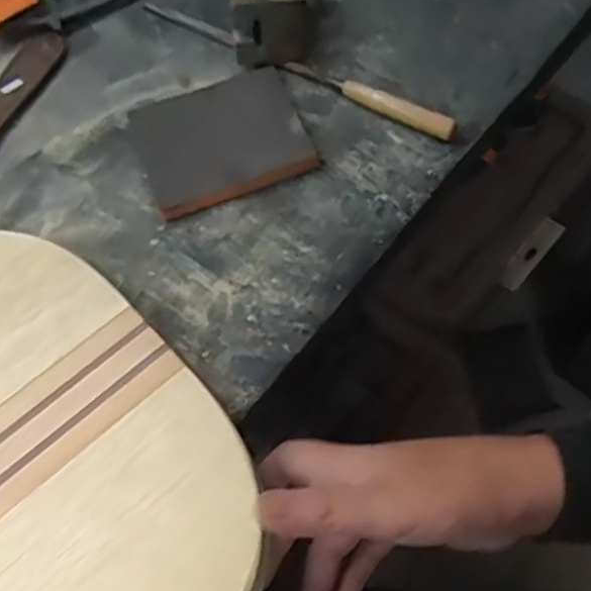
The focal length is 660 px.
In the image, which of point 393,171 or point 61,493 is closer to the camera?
point 61,493

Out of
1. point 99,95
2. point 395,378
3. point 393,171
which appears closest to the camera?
point 393,171

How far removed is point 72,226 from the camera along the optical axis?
1.603 ft

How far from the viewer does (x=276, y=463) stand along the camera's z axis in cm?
39.1

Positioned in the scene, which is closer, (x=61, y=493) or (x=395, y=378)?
(x=61, y=493)

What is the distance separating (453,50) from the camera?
1.755ft

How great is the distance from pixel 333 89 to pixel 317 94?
0.043 feet

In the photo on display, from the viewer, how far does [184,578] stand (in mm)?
334

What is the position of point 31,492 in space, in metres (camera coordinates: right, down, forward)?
(-0.145, 0.109, 0.363)

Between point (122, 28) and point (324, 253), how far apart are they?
280 millimetres

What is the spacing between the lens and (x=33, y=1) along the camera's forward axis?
0.553 m

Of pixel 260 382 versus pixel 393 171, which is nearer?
pixel 260 382

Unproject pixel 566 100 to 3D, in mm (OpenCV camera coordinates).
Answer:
(380, -272, 924)

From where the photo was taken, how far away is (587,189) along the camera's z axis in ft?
3.281

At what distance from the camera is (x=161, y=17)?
57.4 centimetres

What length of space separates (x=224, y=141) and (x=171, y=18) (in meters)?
0.157

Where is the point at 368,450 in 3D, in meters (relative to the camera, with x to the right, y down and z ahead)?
(0.041, 0.087, 0.362)

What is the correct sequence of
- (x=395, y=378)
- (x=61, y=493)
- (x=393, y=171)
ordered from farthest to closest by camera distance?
1. (x=395, y=378)
2. (x=393, y=171)
3. (x=61, y=493)

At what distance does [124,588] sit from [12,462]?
0.099m

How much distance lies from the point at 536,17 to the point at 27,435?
490 mm

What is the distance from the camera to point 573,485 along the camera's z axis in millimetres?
339

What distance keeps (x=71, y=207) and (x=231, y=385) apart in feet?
0.626

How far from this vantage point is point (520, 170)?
0.990 metres
